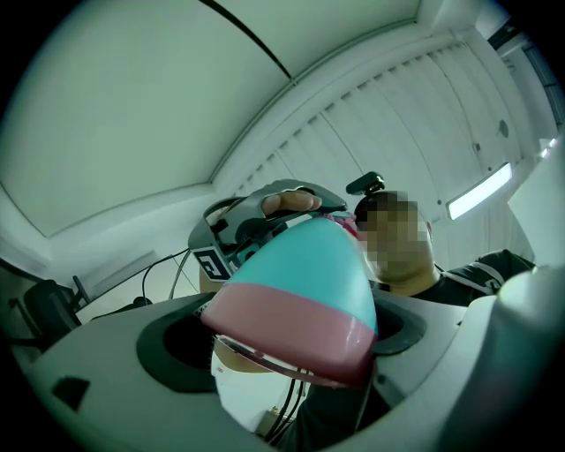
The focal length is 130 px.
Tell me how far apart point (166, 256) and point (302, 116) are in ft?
9.474

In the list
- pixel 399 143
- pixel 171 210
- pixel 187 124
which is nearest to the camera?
pixel 187 124

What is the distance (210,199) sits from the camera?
2022mm

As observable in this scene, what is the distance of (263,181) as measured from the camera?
1.939 metres

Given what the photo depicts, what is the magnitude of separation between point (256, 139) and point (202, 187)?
1099 mm

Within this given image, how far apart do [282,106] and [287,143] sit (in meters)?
0.490

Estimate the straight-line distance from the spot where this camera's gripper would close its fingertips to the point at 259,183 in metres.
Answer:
2.039

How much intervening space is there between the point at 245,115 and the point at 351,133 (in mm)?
1190

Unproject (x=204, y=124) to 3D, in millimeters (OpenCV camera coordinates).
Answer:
(-752, -939, 926)

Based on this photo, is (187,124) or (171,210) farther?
(171,210)

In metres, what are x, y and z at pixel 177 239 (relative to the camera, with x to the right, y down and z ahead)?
(-2.009, 0.241, 2.039)

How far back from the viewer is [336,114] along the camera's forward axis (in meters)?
1.227

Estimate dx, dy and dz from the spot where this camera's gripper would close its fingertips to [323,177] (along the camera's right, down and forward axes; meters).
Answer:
(0.455, -0.678, 1.478)

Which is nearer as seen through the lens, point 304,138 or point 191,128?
point 191,128

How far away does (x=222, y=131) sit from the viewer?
1167mm

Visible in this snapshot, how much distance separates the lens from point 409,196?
122.6 cm

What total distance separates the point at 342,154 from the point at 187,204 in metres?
2.160

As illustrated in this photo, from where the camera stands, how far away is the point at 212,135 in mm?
1128

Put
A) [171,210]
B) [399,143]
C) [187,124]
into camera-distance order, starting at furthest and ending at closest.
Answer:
[171,210] → [399,143] → [187,124]

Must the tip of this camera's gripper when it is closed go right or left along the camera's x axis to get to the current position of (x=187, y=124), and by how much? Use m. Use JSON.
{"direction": "left", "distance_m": 0.848}

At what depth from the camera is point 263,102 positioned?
3.607 ft

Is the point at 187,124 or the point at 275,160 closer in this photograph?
the point at 187,124

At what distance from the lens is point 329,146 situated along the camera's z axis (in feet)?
4.630

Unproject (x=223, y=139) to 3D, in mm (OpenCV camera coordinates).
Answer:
(-724, -1011, 1293)

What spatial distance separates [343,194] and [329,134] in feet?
2.465

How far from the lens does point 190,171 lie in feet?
4.564
